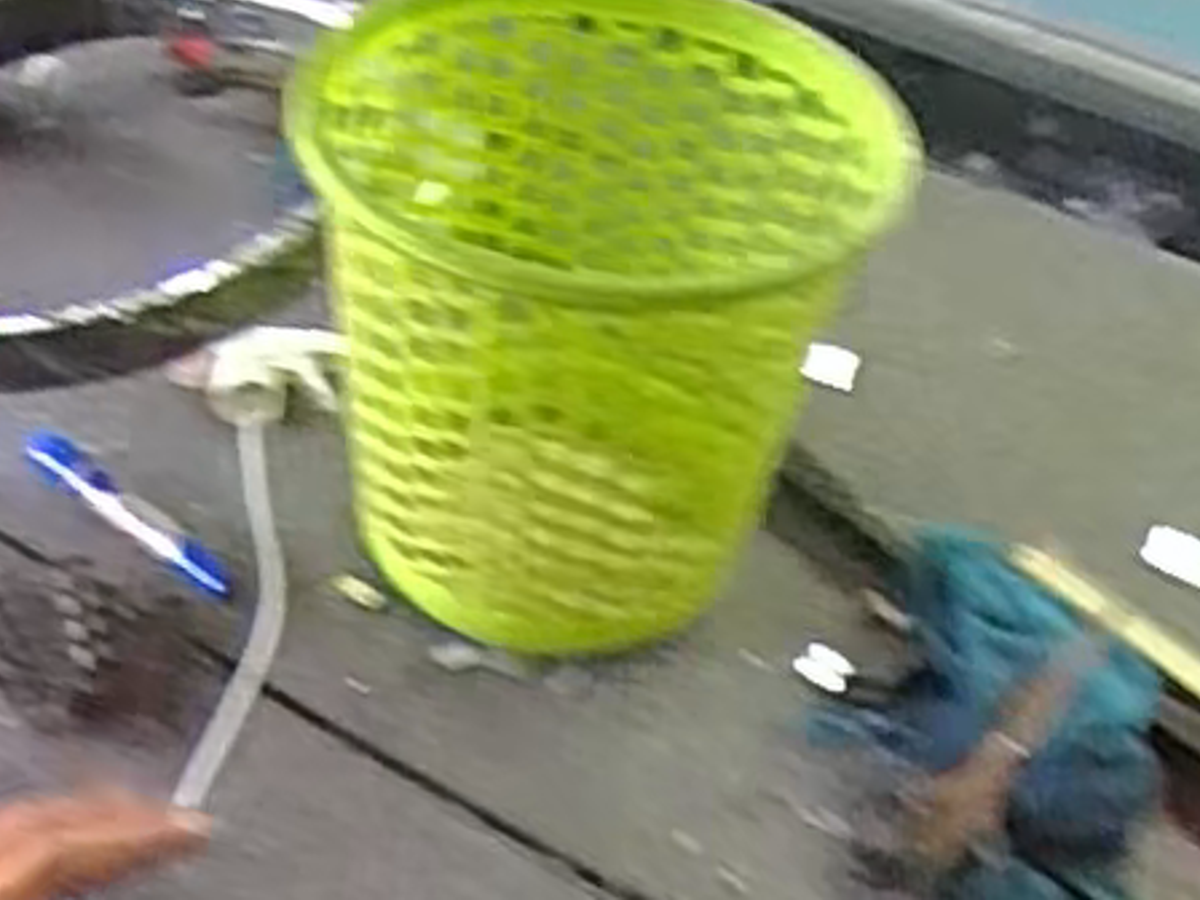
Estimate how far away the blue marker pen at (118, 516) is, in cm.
79.9
